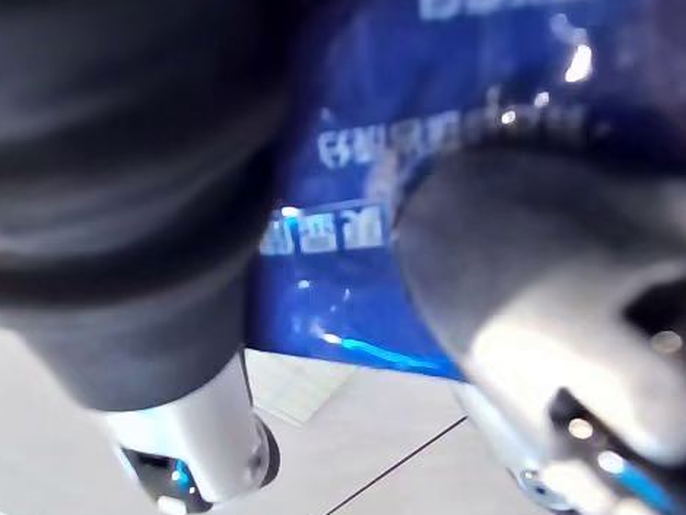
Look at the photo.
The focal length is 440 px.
Please tell me the depth of the spot at pixel (612, 263) as seen from the camera.
=> 0.118 metres
What distance is the spot at pixel (647, 110) from the camera at?
=> 0.150 metres
Distance of the spot at pixel (682, 66) from the lens?
=> 0.144 metres
how far away is the spot at pixel (498, 267) from the spot at pixel (647, 110)
=> 0.069 metres
What's the depth of the spot at pixel (556, 191) in this frame?
=> 0.125 metres
Please determine how far apart the spot at pixel (637, 315) and the spot at pixel (682, 66) are.
=> 0.077 metres
Tell me how far into the scene the spot at pixel (498, 267) sits, measured from the camera.
=> 0.131 metres
